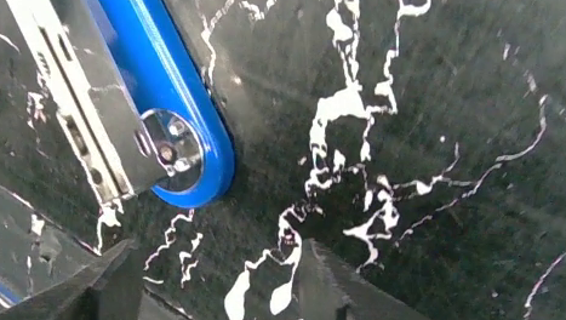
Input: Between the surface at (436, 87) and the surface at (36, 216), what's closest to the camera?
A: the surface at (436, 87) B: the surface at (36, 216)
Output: A
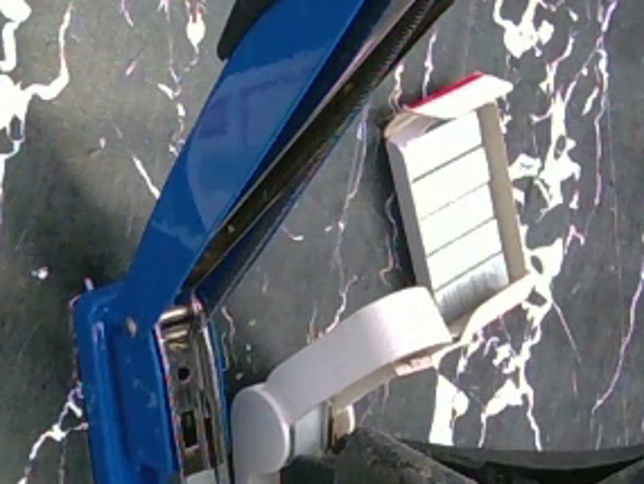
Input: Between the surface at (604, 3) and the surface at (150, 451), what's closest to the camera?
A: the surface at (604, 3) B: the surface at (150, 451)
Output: B
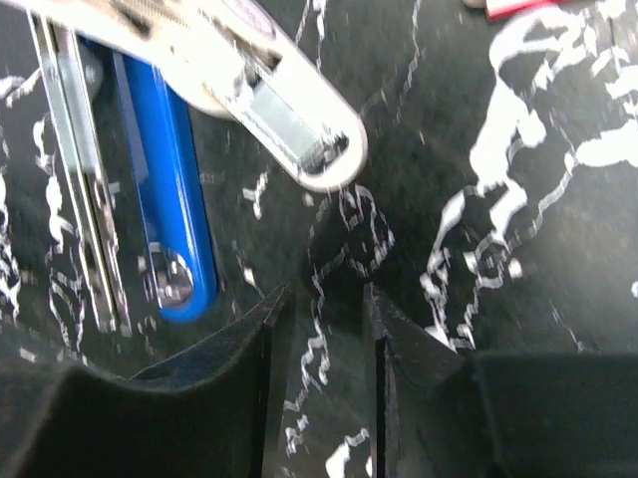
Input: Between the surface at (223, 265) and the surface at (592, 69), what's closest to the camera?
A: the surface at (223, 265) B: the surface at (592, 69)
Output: B
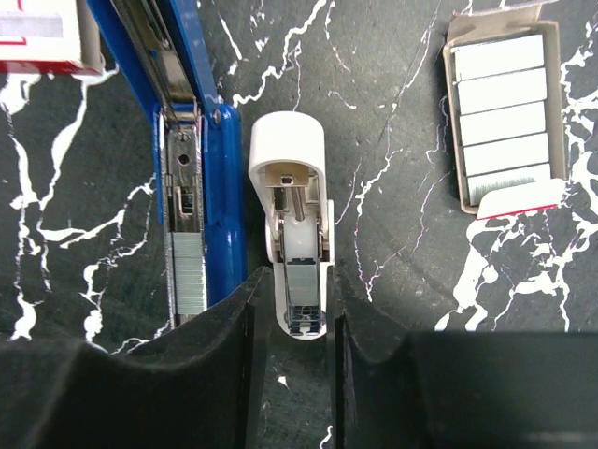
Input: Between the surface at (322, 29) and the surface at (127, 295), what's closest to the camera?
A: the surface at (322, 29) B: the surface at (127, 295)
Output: A
